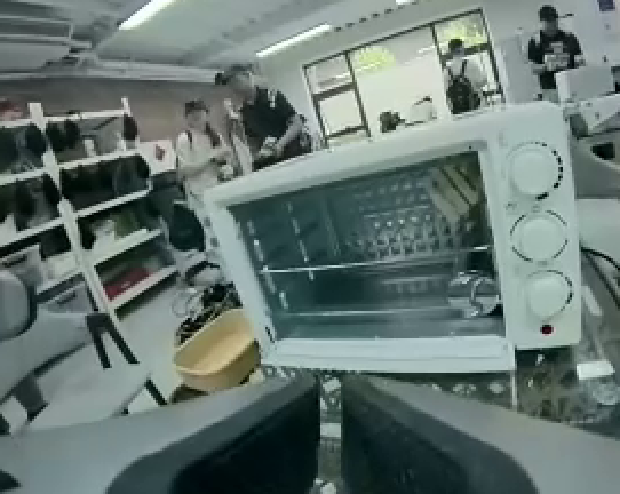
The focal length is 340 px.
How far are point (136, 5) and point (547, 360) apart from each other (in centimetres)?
388.8

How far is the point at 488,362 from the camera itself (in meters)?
0.342

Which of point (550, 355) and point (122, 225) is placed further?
point (122, 225)

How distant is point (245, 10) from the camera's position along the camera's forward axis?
3782 millimetres

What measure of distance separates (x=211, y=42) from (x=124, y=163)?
99.27 inches

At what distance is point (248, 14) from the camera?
12.904 feet

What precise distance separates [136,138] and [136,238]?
40.41 inches

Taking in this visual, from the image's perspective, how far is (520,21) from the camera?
3837 mm

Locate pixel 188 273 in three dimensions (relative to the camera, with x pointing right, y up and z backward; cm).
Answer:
(-130.7, -29.8, -365.8)

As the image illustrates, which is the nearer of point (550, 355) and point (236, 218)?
point (550, 355)

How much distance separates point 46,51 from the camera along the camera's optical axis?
2.513 metres

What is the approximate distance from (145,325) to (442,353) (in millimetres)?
2966

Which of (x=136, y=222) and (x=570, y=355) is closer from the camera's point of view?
(x=570, y=355)

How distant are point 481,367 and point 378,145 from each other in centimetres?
26.0

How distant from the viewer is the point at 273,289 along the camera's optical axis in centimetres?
52.1

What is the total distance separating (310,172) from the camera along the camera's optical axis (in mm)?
368

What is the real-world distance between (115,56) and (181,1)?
120.1 cm

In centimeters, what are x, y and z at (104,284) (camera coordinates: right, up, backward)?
(-187.2, -37.5, -293.1)

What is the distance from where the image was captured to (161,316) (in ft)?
9.651

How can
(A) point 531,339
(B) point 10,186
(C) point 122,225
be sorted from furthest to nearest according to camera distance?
(C) point 122,225 > (B) point 10,186 > (A) point 531,339

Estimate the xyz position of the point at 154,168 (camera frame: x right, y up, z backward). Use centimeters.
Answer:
(-166.7, 81.2, -345.5)

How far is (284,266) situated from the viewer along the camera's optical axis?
552 mm

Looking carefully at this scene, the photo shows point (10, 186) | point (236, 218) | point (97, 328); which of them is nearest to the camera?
point (236, 218)
